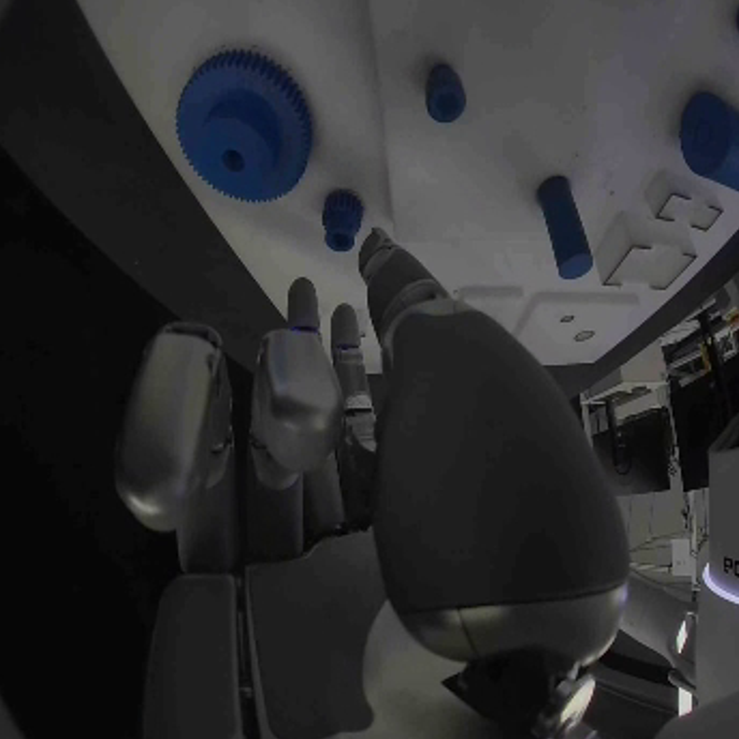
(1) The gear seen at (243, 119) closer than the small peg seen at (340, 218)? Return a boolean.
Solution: true
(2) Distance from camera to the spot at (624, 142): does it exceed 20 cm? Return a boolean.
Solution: false
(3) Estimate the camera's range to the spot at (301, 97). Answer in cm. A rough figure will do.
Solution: 10
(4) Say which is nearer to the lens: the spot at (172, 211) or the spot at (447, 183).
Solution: spot at (447, 183)
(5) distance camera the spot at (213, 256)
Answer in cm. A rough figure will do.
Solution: 19
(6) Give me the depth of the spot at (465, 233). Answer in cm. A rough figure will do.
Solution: 15
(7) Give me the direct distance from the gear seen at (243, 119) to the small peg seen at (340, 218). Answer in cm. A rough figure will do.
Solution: 6
